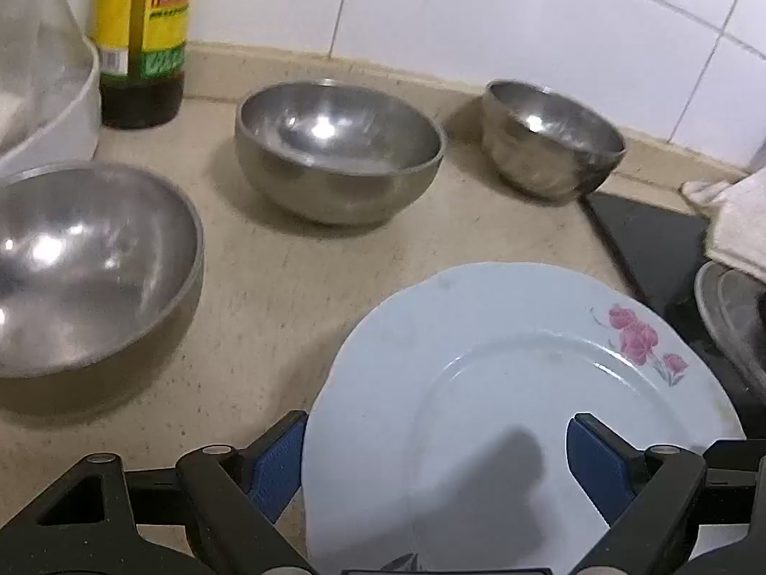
> Does moving the white cloth seen at (764,230) to the image centre require increasing its x-coordinate?
1: yes
2: no
2: no
> Using clock directions with 12 straight ahead, is the large steel bowl seen at (53,294) nearer 9 o'clock or 3 o'clock for someone behind the camera facing the same way?
1: 3 o'clock
2: 9 o'clock
2: 9 o'clock
> If I pad the canvas so the large steel bowl seen at (53,294) ends up centred, which side needs the extra padding, right or left?
1: right
2: left
2: left
